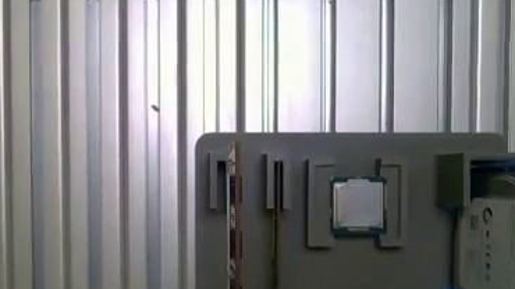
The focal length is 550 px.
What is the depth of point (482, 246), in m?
0.328
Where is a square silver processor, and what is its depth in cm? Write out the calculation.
Pixel: (358, 197)
Endpoints: (358, 178), (358, 232)
Span in the image = 232 − 178 = 54 px
Real span ≈ 3.5 cm
Distance = focal length × real span / span in the image = 550 × 3.5 / 54 = 35.6 cm
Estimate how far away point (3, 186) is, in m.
0.377
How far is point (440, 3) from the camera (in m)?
0.369
